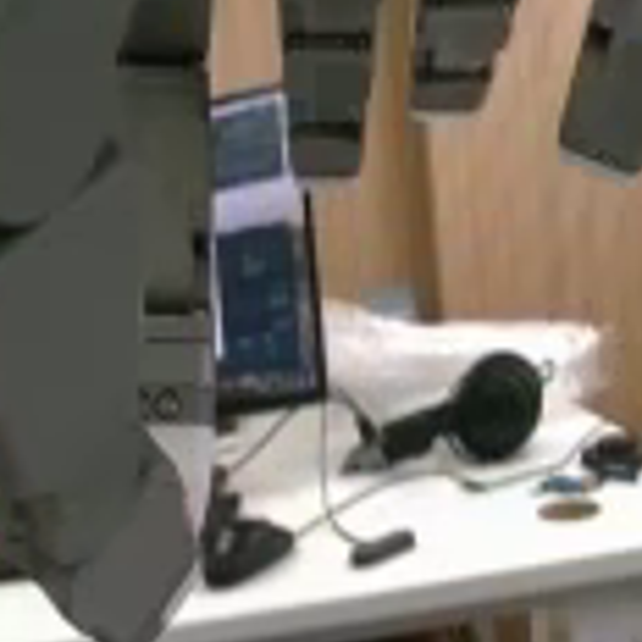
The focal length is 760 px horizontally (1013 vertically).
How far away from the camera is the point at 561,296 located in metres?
2.50

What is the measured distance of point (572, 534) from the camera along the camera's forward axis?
2.296 feet

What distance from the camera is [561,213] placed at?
2.51 meters

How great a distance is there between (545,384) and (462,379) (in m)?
0.15

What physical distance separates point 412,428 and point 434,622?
0.35 meters

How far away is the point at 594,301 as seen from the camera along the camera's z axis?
2506 millimetres

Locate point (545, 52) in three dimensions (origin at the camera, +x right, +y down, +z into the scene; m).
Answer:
(0.720, -0.650, 2.534)

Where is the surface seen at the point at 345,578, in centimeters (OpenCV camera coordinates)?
(2.3, 18.1, 70.1)

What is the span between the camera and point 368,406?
41.40 inches

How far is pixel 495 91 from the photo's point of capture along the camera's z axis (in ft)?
8.26

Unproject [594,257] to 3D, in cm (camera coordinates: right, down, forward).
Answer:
(88.1, -15.1, 251.1)

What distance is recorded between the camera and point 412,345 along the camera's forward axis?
107.9 centimetres

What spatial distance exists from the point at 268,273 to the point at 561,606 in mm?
505

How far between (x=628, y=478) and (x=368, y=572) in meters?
0.31

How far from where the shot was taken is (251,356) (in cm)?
100.3

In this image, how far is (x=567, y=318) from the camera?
250.1 centimetres
